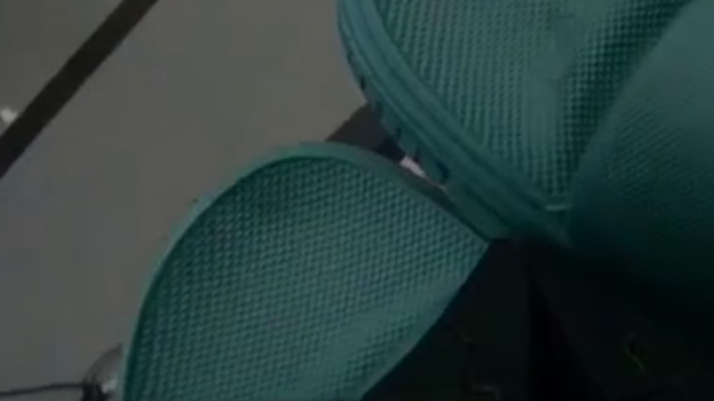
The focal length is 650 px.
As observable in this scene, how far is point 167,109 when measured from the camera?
4.457ft

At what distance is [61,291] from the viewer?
1.30 m

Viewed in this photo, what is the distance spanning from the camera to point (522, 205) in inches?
4.39

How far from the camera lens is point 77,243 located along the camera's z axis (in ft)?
4.34

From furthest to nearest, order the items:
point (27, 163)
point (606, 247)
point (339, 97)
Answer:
point (27, 163)
point (339, 97)
point (606, 247)

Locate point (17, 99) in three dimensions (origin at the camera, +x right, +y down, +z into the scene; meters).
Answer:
(-0.691, -0.212, 1.454)

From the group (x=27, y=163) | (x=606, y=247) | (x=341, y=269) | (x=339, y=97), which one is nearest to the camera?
(x=606, y=247)

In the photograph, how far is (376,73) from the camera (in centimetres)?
11.8

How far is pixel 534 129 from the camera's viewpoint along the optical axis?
4.52 inches

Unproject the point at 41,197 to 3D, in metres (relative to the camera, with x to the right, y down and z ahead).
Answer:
(-0.604, -0.009, 1.372)

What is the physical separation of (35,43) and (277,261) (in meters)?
1.53

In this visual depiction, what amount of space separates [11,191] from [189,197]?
1.235ft

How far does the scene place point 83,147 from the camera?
4.532 ft

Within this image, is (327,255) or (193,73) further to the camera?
(193,73)

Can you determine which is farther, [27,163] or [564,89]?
[27,163]

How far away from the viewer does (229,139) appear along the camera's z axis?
1.30 m

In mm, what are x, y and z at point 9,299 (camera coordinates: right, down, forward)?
(-633, 181, 1325)

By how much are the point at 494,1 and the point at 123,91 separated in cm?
137.8

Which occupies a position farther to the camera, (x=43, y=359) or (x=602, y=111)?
(x=43, y=359)

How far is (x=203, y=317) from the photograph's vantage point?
152mm

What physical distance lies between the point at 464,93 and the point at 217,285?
7.2cm

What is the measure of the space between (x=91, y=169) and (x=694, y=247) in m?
1.39

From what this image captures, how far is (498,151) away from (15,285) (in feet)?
4.56
